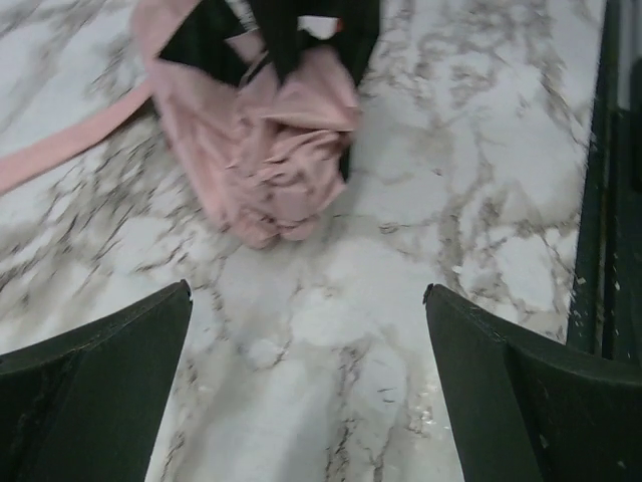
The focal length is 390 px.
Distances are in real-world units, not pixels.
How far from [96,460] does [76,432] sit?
12 mm

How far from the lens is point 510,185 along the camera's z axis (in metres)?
0.295

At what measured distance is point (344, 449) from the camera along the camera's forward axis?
19.0cm

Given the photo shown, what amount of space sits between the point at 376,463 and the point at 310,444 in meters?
0.033

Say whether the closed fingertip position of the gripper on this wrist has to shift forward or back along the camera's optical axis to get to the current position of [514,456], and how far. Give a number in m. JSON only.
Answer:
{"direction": "back", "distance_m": 0.067}

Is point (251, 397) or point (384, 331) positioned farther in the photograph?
point (384, 331)

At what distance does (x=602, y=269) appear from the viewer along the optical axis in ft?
0.856

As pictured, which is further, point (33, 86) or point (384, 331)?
point (33, 86)

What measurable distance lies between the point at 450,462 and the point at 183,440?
5.12 inches

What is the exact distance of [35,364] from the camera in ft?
0.246

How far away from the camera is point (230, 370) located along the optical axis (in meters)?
0.206

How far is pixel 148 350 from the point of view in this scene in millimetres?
115

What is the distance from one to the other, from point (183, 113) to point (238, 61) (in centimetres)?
5.3

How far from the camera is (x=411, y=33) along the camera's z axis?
399 mm

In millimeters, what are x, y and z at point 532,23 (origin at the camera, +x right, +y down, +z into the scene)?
(231, -246, 430)

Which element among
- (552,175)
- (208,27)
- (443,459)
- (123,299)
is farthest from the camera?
(552,175)

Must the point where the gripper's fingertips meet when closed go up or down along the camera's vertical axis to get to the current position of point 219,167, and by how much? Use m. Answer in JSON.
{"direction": "up", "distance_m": 0.068}

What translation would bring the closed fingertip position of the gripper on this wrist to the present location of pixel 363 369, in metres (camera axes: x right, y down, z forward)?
(0.028, 0.048, 0.063)

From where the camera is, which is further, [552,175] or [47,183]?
[552,175]

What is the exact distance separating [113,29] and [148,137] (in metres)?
0.153

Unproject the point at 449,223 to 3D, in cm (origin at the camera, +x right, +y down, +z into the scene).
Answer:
(8.7, -1.5, 27.1)

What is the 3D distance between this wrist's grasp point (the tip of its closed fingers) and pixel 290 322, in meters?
0.079

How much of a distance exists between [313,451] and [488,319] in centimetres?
12.5

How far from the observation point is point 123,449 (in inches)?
3.98

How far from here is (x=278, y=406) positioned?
0.650ft

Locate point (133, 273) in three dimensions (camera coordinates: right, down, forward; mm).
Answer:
(-112, 16, 231)

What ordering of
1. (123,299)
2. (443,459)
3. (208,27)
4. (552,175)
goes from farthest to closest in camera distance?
(552,175)
(208,27)
(123,299)
(443,459)
